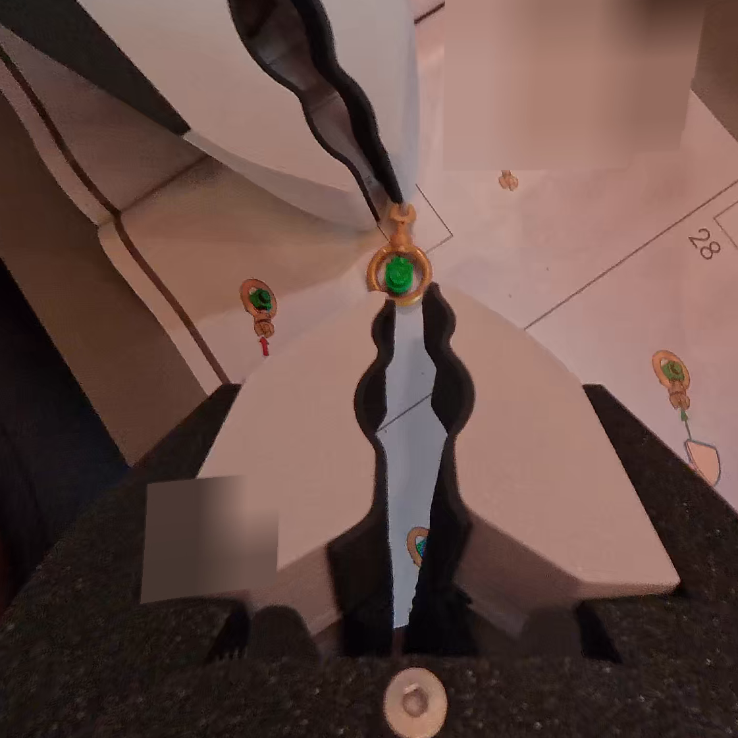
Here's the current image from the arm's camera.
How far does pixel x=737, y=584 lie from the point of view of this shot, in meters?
0.061 m
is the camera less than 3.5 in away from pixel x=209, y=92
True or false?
false
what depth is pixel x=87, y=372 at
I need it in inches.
6.4 in
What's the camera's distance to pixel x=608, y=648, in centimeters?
5.8 cm
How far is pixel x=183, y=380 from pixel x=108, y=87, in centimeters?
7.8 cm
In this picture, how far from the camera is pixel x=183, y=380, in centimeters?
16.0 cm
